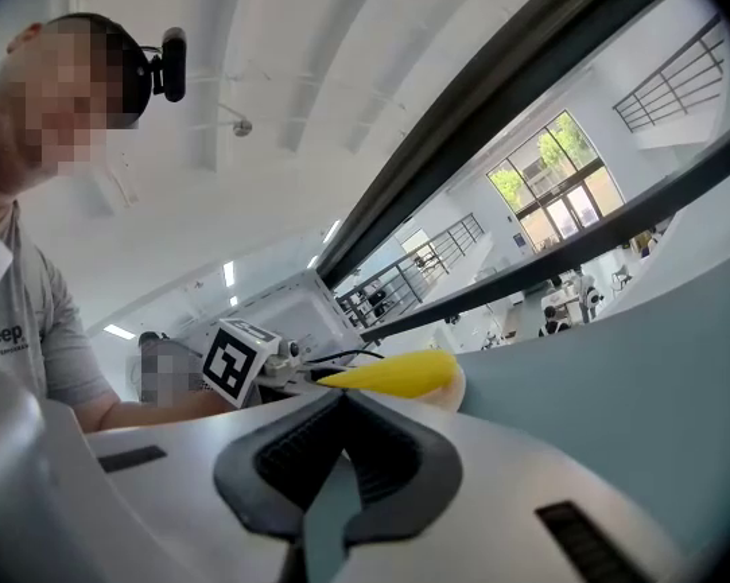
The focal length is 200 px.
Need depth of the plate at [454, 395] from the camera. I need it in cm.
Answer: 15.7
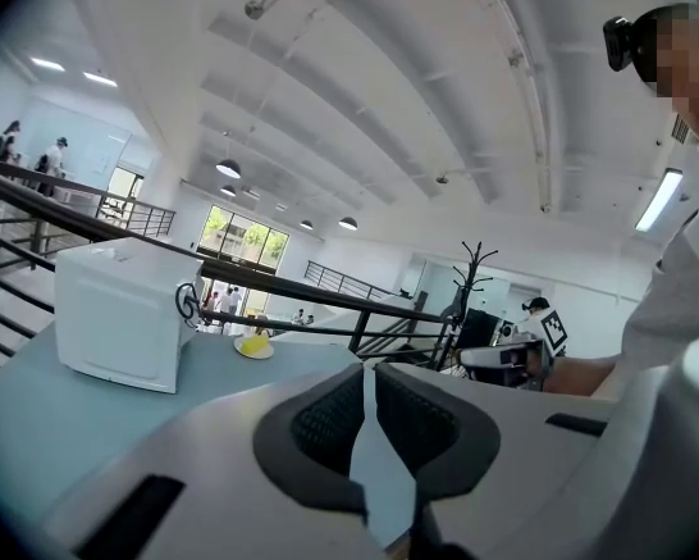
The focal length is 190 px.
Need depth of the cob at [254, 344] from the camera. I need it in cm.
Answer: 69.2
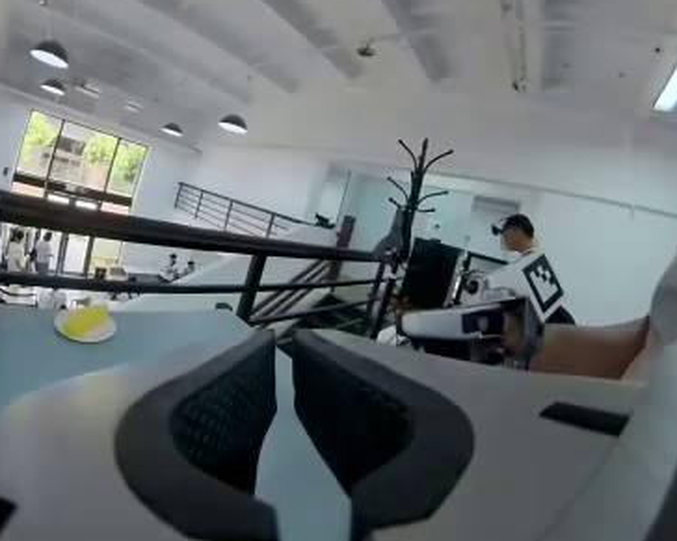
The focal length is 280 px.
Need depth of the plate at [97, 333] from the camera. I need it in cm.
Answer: 52.9
